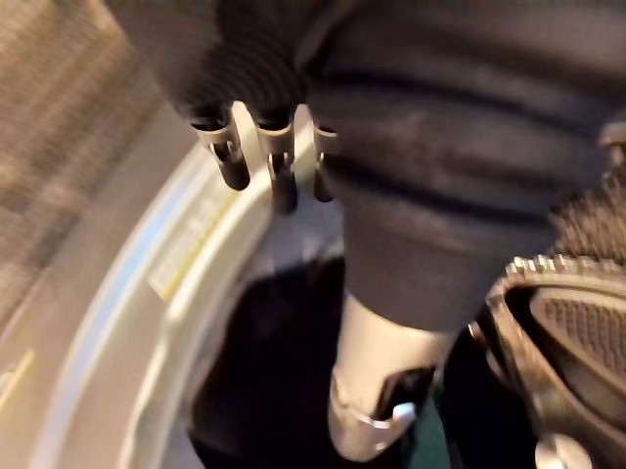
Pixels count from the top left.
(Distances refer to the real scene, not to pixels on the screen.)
**Estimate the distance that separates point (36, 268) and point (255, 45). Reply in plain English.**
Measured point to point, point (36, 268) and point (255, 45) are 292 millimetres apart.

**Checking: how far is point (440, 235) from my camera right now? Reply in plain English.**
Point (440, 235) sits 53 millimetres from the camera.

**Which is the closer of the two, point (36, 268) or point (457, 249)? Reply in plain English.**
Of point (36, 268) and point (457, 249), nearest the camera position is point (457, 249).

